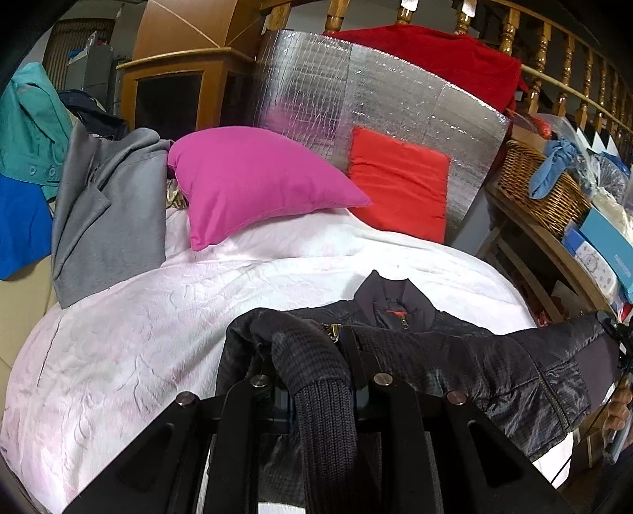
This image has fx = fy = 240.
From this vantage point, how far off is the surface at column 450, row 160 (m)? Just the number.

0.757

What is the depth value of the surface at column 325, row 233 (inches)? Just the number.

19.9

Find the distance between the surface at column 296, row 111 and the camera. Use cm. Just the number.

69.1

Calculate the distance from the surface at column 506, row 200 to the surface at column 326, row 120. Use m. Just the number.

0.729

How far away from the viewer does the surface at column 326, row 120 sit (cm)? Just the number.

71.6

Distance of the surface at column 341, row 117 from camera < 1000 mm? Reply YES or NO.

YES

